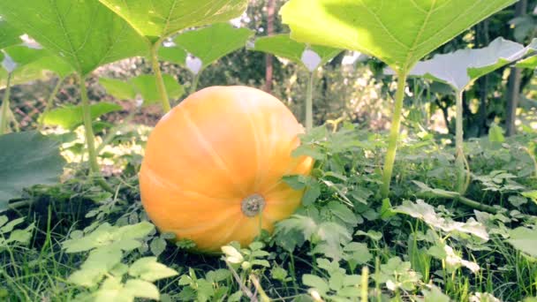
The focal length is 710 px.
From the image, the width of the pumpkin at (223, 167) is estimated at 11.0 inches.
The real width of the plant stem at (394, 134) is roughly 0.6 inches.
